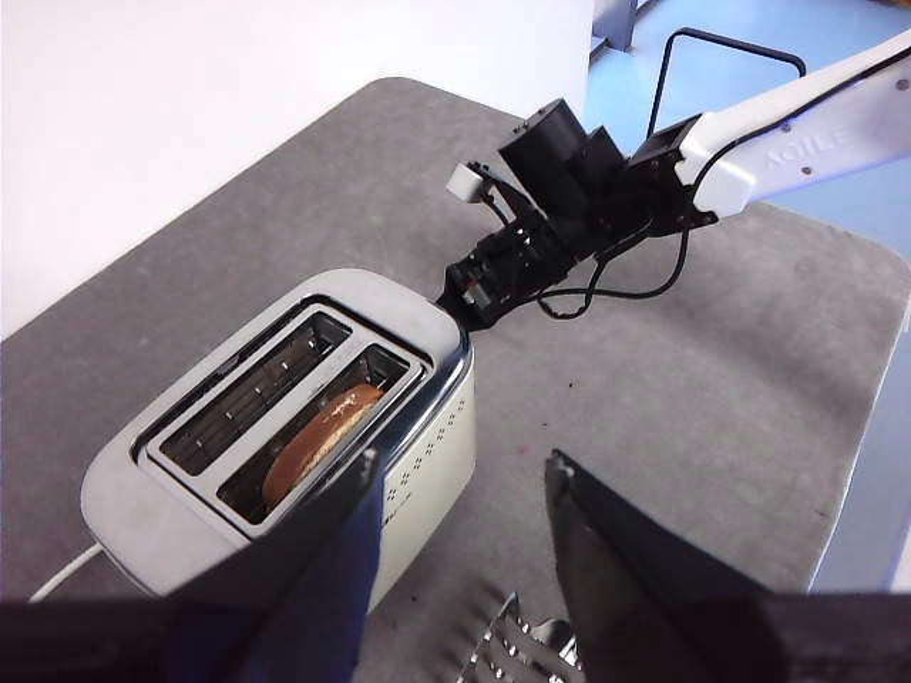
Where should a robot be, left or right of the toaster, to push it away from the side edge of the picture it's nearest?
Left
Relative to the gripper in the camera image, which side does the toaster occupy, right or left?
Left
